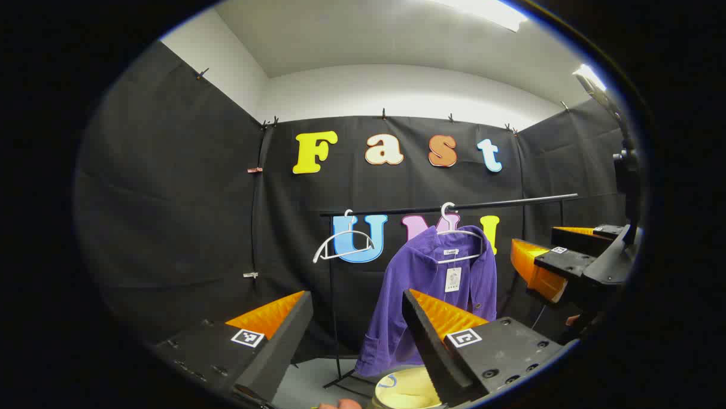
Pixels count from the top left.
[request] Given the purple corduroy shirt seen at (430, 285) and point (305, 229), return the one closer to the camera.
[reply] the purple corduroy shirt seen at (430, 285)
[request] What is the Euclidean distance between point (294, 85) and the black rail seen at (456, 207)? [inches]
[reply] 78.1 in
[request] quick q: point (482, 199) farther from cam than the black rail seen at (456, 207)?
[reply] yes
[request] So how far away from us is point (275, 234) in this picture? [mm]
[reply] 1045 mm
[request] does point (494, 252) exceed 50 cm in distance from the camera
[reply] yes
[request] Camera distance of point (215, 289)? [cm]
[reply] 63.0 cm
